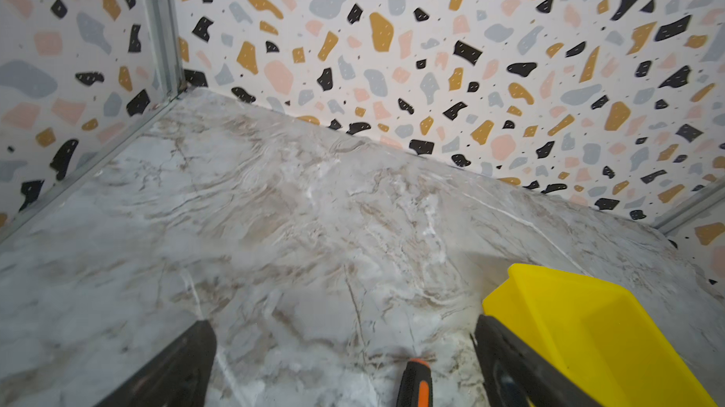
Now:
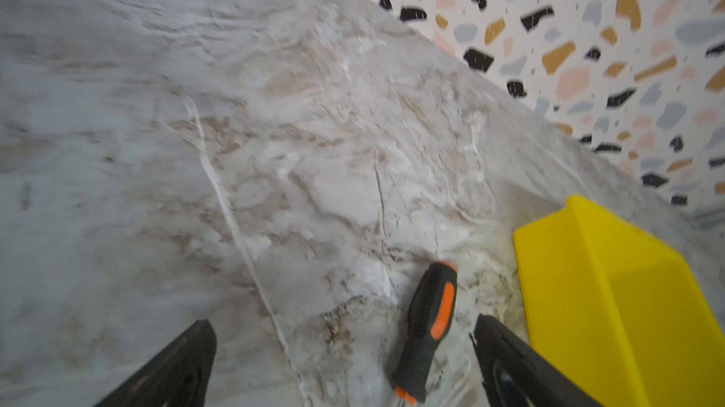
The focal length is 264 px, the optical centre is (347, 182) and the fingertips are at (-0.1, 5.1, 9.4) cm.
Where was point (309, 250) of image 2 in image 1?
[299, 382]
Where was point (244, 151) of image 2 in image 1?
[234, 303]
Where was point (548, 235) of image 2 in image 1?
[503, 305]
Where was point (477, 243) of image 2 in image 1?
[449, 325]
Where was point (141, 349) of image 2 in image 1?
out of view
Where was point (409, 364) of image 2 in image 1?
out of view
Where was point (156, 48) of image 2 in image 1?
[155, 234]
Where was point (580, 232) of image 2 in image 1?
[524, 300]
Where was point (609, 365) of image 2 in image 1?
out of view
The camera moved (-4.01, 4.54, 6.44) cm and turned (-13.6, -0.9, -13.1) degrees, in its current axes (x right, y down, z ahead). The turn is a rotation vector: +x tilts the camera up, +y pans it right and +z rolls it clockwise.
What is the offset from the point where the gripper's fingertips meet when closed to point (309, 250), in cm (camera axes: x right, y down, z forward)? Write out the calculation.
Same point in image 1: (299, 382)
Lens distortion: small, but non-square pixels can throw off triangulation
Depth ≈ 20.4 cm
Right of the camera ≈ -2.9 cm
Down from the camera ≈ 4.9 cm
Offset = (right, down, depth) - fingertips = (-2.9, 4.9, 20.4) - (-0.1, 5.1, 9.4) = (-2.8, -0.2, 11.0) cm
Would closing now pinch that exact spot? no
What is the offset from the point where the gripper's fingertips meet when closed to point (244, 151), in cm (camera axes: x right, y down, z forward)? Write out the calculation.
Same point in image 1: (234, 303)
Lens distortion: small, but non-square pixels can throw off triangulation
Depth ≈ 22.0 cm
Right of the camera ≈ -8.5 cm
Down from the camera ≈ -2.4 cm
Offset = (right, down, depth) - fingertips = (-8.5, -2.4, 22.0) - (-0.1, 5.1, 9.4) = (-8.4, -7.5, 12.6) cm
Would closing now pinch that exact spot? no
